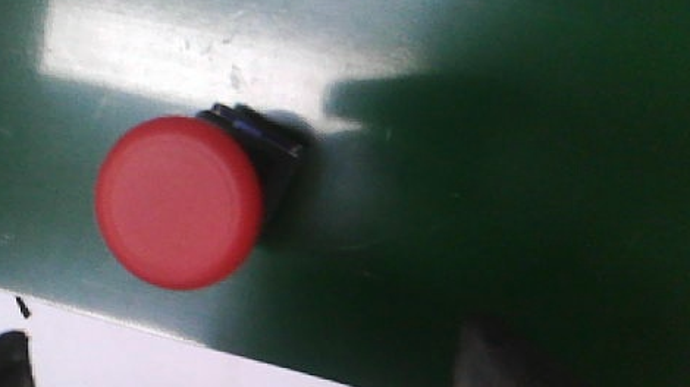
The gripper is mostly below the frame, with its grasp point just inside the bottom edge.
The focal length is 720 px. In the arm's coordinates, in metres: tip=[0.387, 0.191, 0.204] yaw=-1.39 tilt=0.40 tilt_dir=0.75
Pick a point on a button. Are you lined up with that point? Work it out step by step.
Button: at (176, 198)
Going straight down, the gripper lands at: (334, 275)
Gap right in the image ≈ -0.028 m
Gap up in the image ≈ 0.027 m
Image right, in the arm's axes = (cos(yaw), sin(yaw)) = (cos(-1.39), sin(-1.39)) = (0.180, -0.984)
Image up, in the arm's axes = (-sin(yaw), cos(yaw)) = (0.984, 0.180)
Move = gap right × image right + gap up × image up = -0.028 × (0.180, -0.984) + 0.027 × (0.984, 0.180) = (0.022, 0.032) m
New position = tip + move = (0.387, 0.191) + (0.022, 0.032) = (0.409, 0.223) m
Length of the move = √(0.022² + 0.032²) = 0.039 m
Lined up (within 0.02 m)? 0.039 ≥ 0.02, so no
